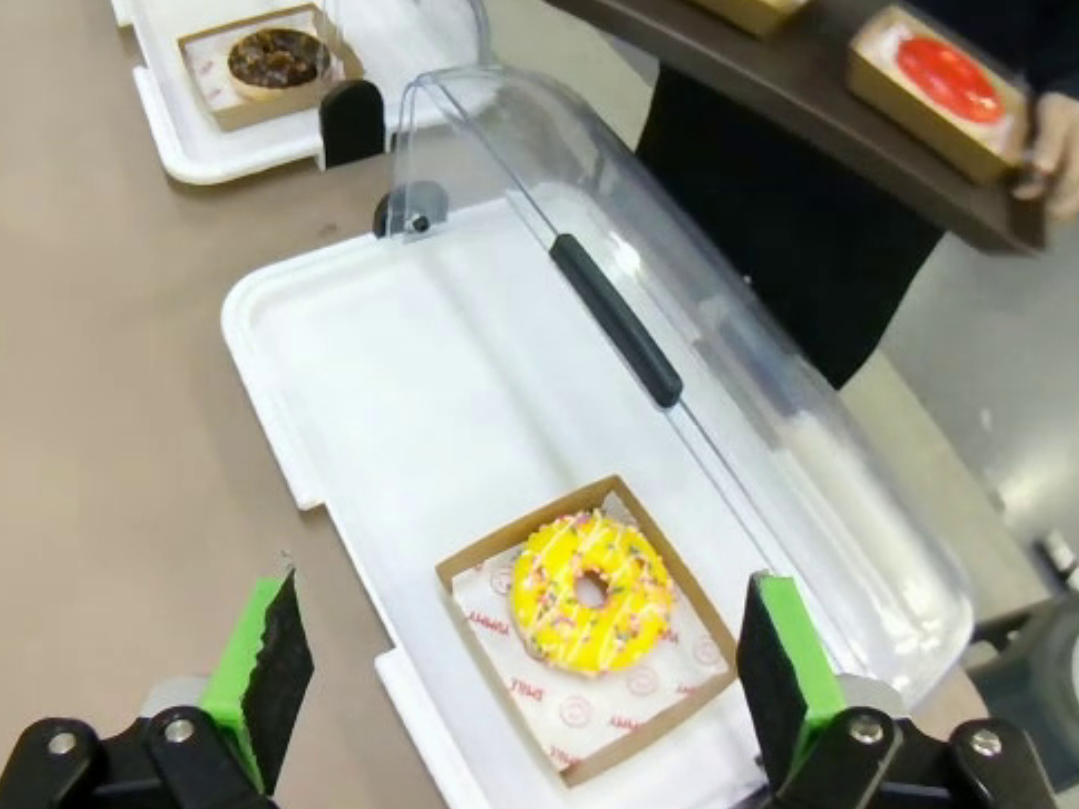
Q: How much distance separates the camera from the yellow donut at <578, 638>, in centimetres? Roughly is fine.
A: About 43 centimetres.
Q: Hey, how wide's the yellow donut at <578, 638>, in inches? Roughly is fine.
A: About 4 inches.
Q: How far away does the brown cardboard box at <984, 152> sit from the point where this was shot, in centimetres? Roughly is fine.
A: About 40 centimetres.
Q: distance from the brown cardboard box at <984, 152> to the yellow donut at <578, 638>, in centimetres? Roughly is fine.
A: About 37 centimetres.
